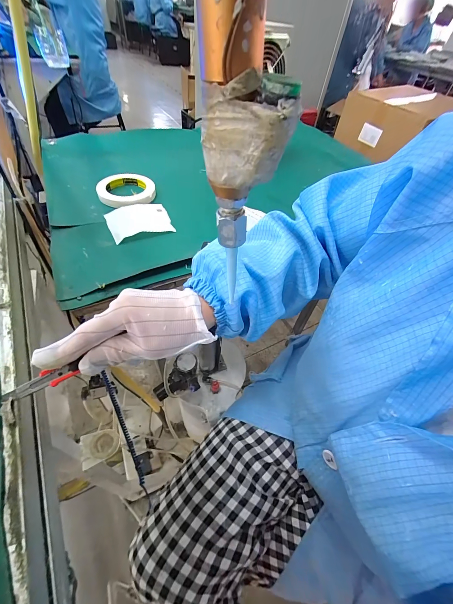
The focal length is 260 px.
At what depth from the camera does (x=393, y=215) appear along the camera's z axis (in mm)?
194

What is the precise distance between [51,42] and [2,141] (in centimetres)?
58.1

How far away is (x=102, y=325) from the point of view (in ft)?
0.708

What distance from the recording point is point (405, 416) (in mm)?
201

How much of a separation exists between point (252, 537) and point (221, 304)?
0.315m

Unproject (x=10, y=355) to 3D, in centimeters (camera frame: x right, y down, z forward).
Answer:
(-20.0, 5.0, 23.9)

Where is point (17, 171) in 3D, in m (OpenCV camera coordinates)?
(-0.299, -0.187, 0.369)

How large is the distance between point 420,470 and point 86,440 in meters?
0.418

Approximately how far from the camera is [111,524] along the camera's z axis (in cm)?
79.1

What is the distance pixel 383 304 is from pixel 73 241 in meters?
0.437

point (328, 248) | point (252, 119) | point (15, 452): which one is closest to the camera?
point (252, 119)

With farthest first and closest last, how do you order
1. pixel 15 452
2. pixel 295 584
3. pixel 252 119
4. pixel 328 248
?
pixel 295 584
pixel 328 248
pixel 15 452
pixel 252 119

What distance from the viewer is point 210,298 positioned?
0.787ft

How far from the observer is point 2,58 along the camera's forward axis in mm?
964

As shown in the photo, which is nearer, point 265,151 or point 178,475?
point 265,151

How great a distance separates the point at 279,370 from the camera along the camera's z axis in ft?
1.469

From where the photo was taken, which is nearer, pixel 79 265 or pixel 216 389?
pixel 79 265

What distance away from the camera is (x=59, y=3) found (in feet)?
4.612

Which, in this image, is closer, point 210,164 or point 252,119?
point 252,119

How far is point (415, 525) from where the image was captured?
172 millimetres

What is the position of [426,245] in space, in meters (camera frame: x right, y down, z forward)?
(0.151, -0.043, 0.194)

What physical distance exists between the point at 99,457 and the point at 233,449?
7.70 inches

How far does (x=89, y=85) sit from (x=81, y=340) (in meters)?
2.244
